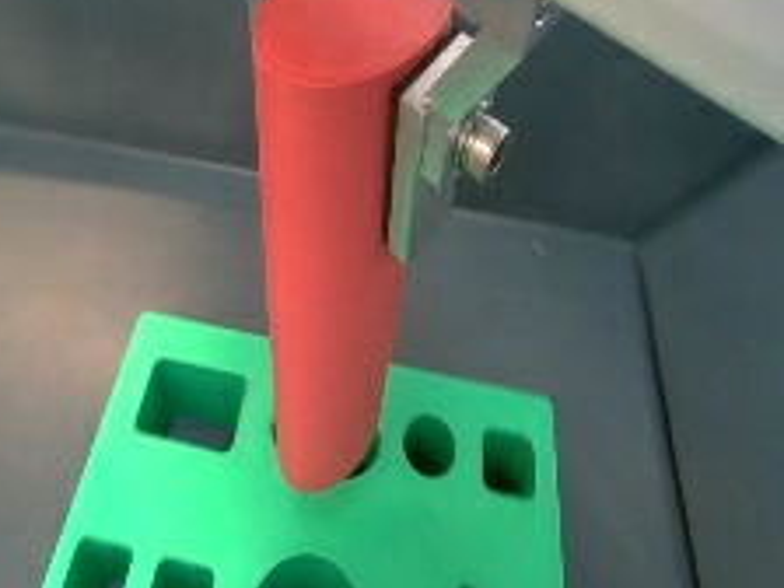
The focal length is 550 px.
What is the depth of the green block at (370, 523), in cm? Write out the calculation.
Physical size ≈ 23.2 cm
Opposite edges: (68, 523), (558, 523)
Apparent size = 558 − 68 = 490 px
Distance from the camera = focal length × physical size / apparent size = 550 × 23.2 / 490 = 26.0 cm
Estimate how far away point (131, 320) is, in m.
0.37
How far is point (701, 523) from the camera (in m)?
0.30
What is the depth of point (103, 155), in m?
0.45
